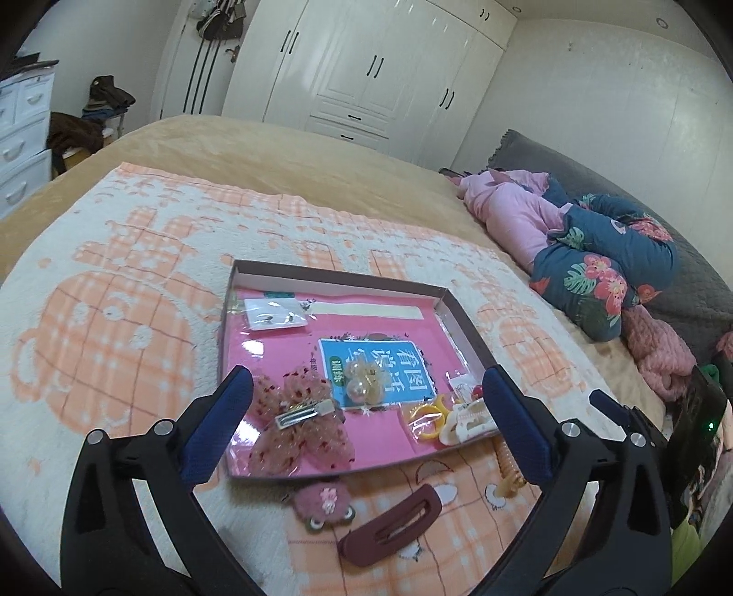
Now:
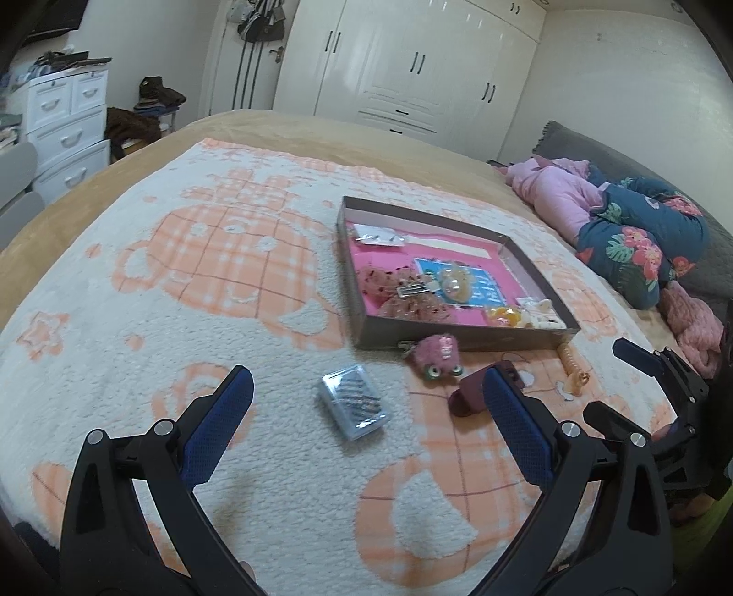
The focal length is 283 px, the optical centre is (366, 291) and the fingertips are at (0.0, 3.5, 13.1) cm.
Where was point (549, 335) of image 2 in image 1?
[479, 441]
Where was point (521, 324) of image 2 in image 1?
[445, 431]
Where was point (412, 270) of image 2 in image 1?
[306, 373]
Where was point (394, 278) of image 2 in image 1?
[276, 397]
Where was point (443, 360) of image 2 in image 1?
[325, 515]
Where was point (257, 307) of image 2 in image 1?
[128, 433]
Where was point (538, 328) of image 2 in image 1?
[462, 442]
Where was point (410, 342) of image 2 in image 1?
[290, 488]
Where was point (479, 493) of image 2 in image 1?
out of view
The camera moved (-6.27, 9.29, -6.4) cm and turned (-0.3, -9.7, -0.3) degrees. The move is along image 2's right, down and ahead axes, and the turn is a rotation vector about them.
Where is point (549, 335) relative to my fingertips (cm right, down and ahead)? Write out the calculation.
Match in image 1: (479, 441)
Lens distortion: too large to triangulate
Depth ~ 27.3 cm
Right of the camera ~ 21.2 cm
Down from the camera ~ 5.1 cm
Offset = (right, down, depth) - fingertips = (21.2, 5.1, 27.3) - (0.0, 3.5, 13.1) = (21.2, 1.6, 14.2) cm
Between the fingers? no
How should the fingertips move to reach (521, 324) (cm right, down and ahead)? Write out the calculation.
Match in image 1: (445, 431)
Lens distortion: too large to triangulate
Depth ~ 28.5 cm
Right of the camera ~ 17.6 cm
Down from the camera ~ 3.7 cm
Offset = (right, down, depth) - fingertips = (17.6, 3.7, 28.5) - (0.0, 3.5, 13.1) = (17.6, 0.2, 15.4) cm
Between the fingers? no
